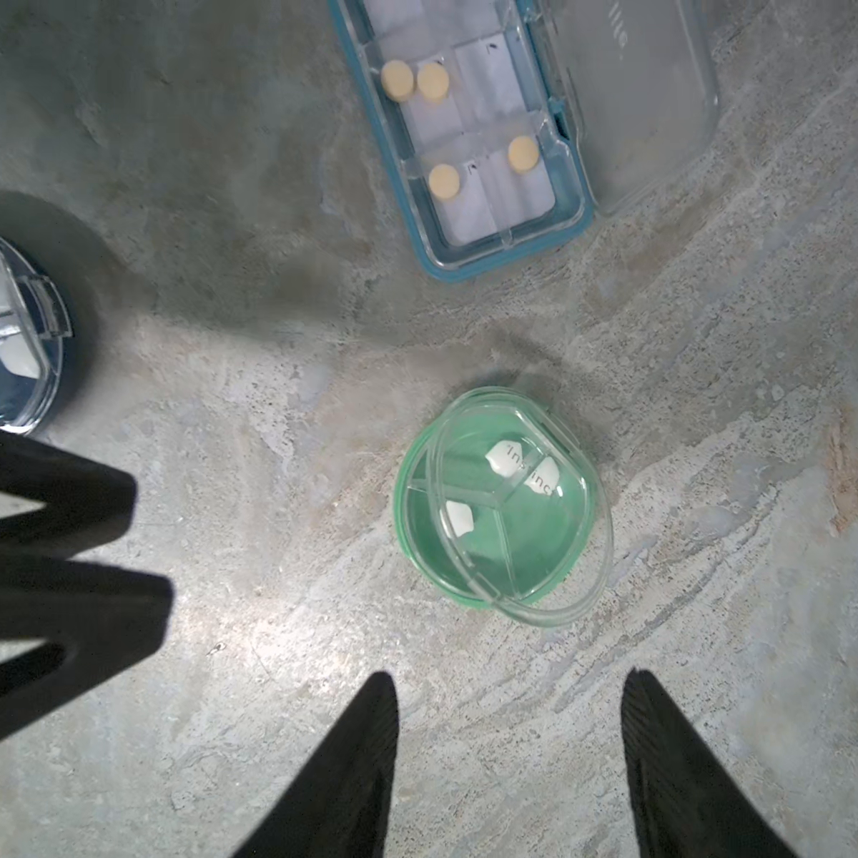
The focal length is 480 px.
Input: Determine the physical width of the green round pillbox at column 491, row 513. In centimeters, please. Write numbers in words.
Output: ten centimetres
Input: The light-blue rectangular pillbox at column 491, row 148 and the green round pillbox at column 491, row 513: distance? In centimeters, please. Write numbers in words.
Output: thirteen centimetres
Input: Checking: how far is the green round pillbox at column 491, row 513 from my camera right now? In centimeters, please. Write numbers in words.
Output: nineteen centimetres
